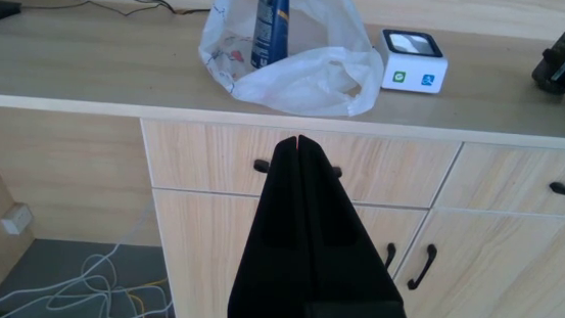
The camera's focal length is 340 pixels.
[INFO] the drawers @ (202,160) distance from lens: 49.1 centimetres
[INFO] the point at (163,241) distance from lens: 60.1 centimetres
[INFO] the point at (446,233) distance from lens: 58.0 centimetres
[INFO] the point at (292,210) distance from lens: 7.9 centimetres
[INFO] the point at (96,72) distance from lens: 50.6 centimetres
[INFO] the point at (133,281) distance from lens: 122.9 centimetres
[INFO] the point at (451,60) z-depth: 67.5 centimetres
